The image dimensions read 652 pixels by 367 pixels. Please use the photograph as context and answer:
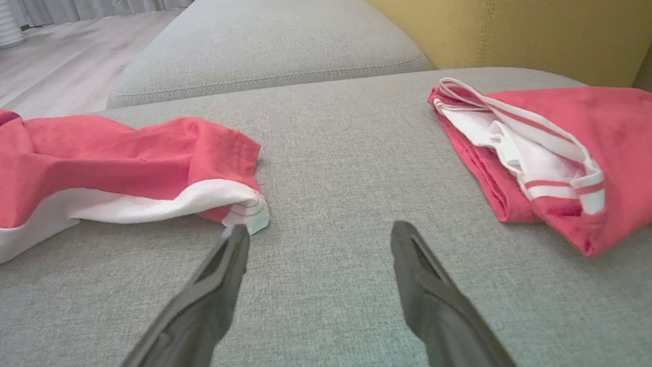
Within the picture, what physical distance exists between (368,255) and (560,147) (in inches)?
5.08

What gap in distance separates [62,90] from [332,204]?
1957mm

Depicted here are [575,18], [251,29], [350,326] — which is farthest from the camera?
[251,29]

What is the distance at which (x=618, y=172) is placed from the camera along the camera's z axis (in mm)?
196

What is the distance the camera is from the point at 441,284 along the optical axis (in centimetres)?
8.1

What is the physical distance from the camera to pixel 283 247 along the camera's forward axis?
0.610 feet

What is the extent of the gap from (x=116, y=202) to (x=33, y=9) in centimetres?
422.9

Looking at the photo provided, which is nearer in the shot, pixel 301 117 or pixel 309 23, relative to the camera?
pixel 301 117

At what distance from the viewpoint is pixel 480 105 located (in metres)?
0.268

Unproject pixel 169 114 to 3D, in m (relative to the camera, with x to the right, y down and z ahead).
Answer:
(-0.153, -0.067, 0.343)

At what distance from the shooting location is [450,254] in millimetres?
180

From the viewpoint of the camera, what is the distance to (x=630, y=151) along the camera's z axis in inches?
8.42

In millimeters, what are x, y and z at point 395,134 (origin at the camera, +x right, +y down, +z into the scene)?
(54, -38, 278)

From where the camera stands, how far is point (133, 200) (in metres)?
0.194

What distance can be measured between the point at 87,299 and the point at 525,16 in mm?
596

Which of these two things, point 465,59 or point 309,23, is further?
point 309,23

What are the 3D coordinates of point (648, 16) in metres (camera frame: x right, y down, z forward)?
(0.469, -0.243, 0.519)

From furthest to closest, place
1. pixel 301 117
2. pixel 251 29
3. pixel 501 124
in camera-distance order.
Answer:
pixel 251 29, pixel 301 117, pixel 501 124

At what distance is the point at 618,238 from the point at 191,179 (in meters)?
0.215

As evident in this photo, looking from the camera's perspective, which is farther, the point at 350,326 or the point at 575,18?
the point at 575,18

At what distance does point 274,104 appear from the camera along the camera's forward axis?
1.131ft

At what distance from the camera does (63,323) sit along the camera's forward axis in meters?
0.154

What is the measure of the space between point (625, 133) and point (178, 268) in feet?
0.932
